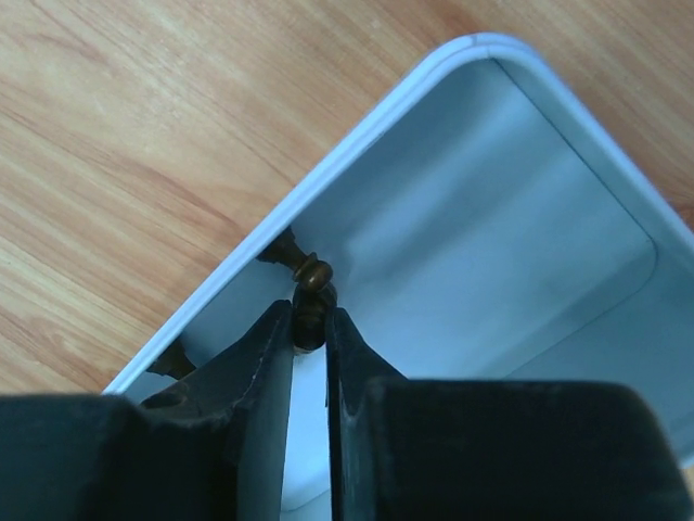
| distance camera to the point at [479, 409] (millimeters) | 34 |
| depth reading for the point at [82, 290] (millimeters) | 177 |
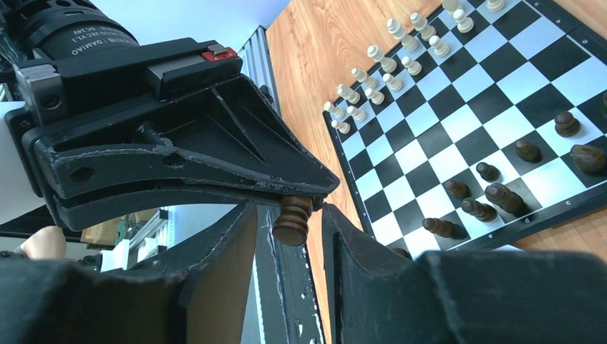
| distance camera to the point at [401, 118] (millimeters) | 380 |
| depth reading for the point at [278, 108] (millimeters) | 623 |
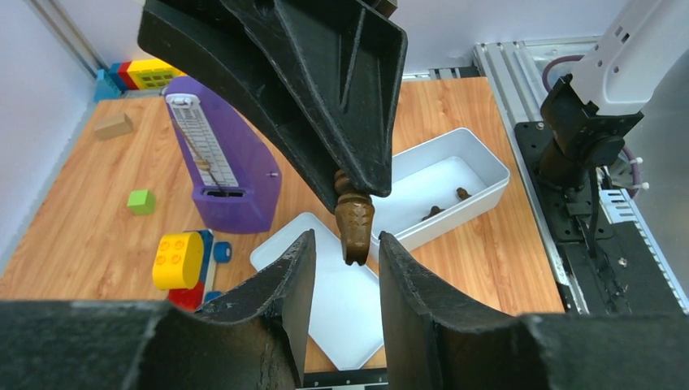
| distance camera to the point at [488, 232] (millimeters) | 446 |
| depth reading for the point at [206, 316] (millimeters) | 63 |
